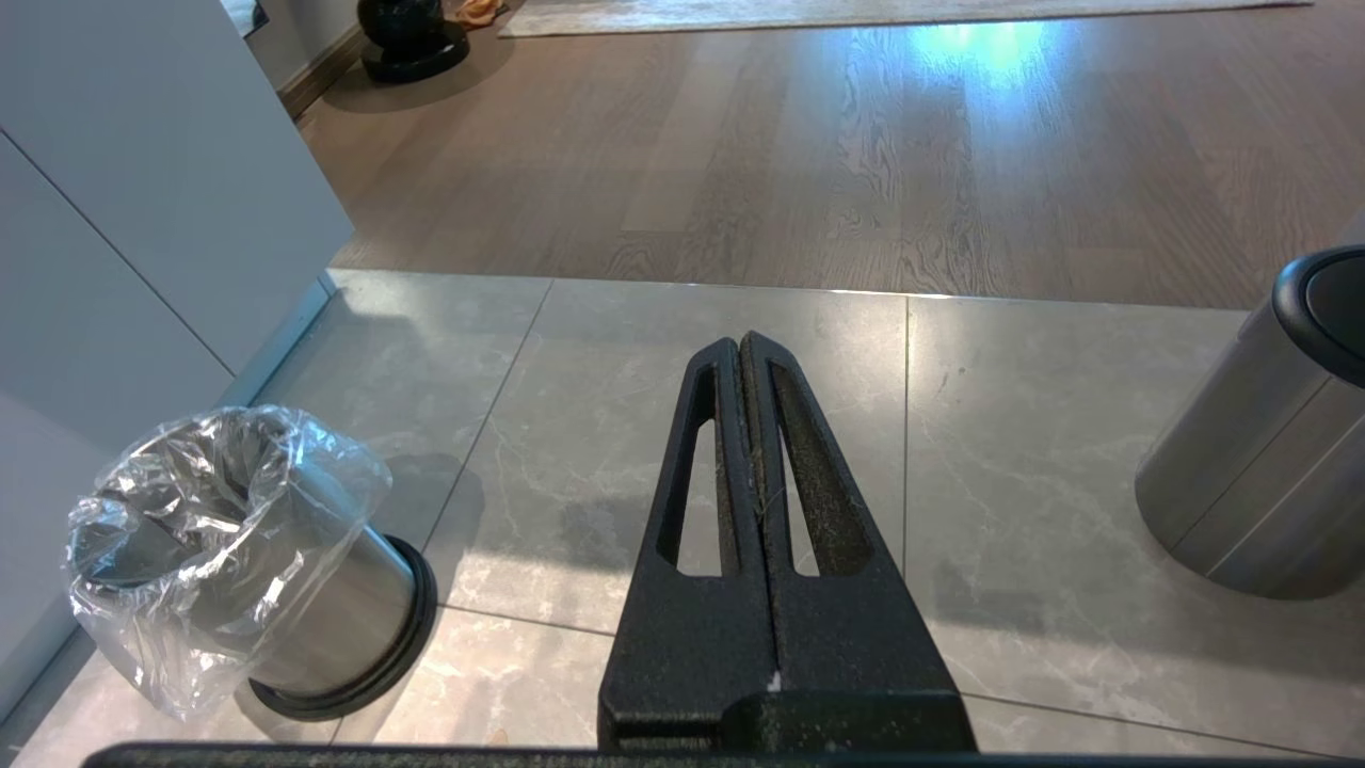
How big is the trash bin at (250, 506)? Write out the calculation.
True size ≈ 24.6 cm
Edges: (250, 409), (250, 681)
Size in the image = 681 − 409 = 272 px
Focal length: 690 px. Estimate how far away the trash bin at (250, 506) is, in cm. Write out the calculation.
Depth = focal length × true size / size in the image = 690 × 24.6 / 272 = 62.4 cm
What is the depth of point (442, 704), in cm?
76.1
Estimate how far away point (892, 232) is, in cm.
117.6
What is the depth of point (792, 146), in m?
1.378
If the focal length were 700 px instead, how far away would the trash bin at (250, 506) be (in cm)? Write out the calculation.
Depth = focal length × true size / size in the image = 700 × 24.6 / 272 = 63.3 cm
